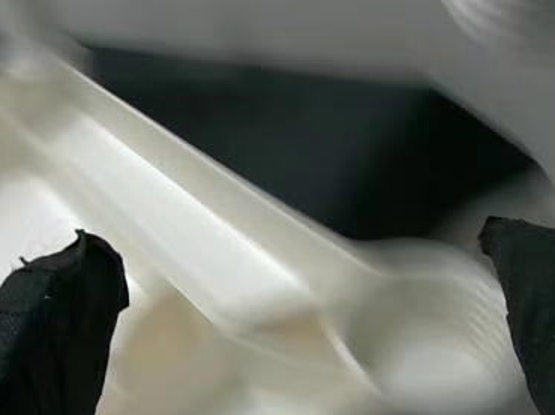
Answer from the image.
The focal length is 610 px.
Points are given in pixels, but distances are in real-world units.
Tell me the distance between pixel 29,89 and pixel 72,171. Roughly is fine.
~83 mm
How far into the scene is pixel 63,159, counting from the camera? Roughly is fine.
~338 mm
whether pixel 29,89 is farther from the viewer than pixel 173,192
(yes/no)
Yes
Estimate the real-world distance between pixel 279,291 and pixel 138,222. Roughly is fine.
~89 mm
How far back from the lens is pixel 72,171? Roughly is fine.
~328 mm
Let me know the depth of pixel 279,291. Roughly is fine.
~222 mm
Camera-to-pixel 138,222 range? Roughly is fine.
~279 mm
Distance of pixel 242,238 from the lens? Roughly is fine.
~250 mm
